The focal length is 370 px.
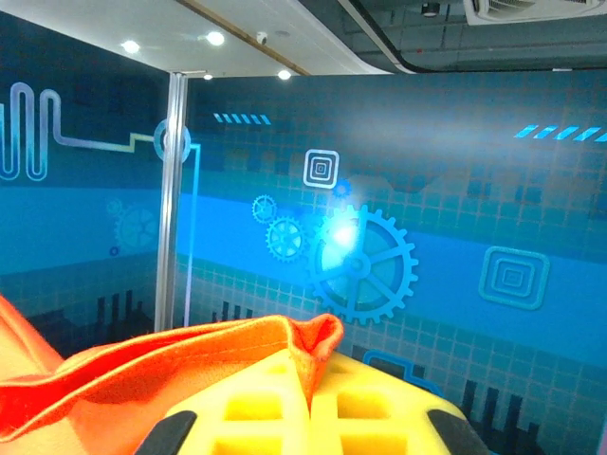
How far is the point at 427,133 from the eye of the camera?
0.793 meters

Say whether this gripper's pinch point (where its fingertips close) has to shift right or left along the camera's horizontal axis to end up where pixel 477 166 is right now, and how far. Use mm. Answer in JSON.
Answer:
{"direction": "right", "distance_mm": 351}

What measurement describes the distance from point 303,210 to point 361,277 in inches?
8.76

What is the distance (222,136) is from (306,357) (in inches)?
40.98

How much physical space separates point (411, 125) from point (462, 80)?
0.430ft

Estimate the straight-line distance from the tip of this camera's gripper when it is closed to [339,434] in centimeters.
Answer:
3.6

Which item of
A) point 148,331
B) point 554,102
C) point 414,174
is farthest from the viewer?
point 148,331

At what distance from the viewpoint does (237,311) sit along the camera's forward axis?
3.590ft

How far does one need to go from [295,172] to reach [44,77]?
1.961ft

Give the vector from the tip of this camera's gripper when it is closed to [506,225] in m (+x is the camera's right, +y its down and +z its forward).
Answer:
(0.403, -0.047, 0.645)

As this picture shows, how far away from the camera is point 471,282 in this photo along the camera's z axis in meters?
0.778

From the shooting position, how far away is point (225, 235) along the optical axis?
109.3 cm

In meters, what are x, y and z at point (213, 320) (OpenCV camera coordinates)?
(-0.280, 0.276, 1.141)

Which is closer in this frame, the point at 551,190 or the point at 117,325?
the point at 551,190

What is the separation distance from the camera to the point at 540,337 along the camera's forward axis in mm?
724

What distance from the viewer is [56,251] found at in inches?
35.46

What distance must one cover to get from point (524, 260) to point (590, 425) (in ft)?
1.077

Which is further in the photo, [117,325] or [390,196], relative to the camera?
[117,325]

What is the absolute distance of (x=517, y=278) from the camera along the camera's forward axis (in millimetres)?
736

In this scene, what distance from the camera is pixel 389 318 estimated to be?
2.865 feet

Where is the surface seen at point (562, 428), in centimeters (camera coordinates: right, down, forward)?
(50.3, 38.5, 71.6)

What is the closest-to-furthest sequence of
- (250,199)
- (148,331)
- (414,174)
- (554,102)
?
(554,102)
(414,174)
(250,199)
(148,331)

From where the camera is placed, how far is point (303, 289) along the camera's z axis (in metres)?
0.979

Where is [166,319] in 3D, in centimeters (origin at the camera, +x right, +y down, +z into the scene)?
(-46.1, 29.5, 123.1)

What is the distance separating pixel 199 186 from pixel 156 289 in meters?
0.377

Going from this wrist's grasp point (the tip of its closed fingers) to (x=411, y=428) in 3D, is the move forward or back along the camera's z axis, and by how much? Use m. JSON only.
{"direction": "back", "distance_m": 0.035}

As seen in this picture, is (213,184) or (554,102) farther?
(213,184)
